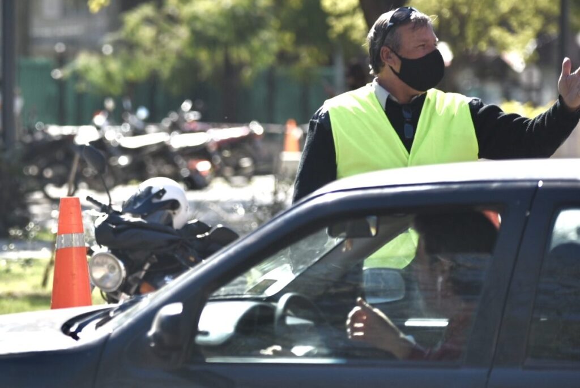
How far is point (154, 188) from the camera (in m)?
11.969
